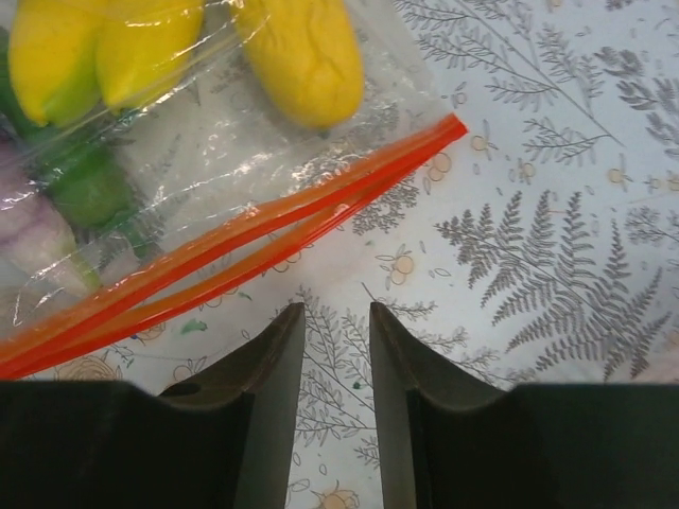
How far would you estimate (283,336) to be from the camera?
4.21 inches

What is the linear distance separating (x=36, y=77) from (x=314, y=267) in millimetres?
145

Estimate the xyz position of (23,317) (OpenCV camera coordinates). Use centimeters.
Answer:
(-15.1, 2.8, 19.7)

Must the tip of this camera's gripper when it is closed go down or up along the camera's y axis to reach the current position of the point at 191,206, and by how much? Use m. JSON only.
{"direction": "up", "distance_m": 0.046}

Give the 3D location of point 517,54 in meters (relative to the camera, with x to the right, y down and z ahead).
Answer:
(0.101, -0.116, 0.235)

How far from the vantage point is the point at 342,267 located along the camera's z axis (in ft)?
0.73

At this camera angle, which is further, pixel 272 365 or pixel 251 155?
pixel 251 155

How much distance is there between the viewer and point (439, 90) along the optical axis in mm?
228

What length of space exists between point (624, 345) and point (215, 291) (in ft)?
0.78

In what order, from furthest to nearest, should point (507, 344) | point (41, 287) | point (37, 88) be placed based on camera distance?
point (507, 344) → point (41, 287) → point (37, 88)

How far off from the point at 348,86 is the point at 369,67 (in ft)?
0.16

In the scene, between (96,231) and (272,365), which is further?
(96,231)

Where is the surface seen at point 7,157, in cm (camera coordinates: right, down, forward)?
(-15.3, -4.7, 19.0)

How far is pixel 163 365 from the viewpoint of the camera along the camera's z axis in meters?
0.21

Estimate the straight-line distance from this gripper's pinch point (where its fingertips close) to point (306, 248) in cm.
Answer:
7.5

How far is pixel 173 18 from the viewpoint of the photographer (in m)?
0.18

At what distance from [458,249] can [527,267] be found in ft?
0.14

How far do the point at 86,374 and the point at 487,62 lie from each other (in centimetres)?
26.9

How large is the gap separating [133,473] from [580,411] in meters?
0.04

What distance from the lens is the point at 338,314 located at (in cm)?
22.2

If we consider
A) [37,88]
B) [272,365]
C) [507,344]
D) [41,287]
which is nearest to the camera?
[272,365]

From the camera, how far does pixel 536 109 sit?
0.24 m

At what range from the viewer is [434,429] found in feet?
0.15

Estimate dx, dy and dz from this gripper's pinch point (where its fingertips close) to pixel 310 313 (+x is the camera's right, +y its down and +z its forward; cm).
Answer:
(-1.4, 0.9, 7.0)

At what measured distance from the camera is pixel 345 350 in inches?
8.76

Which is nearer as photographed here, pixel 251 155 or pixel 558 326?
pixel 251 155

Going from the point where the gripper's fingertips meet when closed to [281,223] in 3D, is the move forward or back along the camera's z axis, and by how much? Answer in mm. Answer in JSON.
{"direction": "forward", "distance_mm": 65}
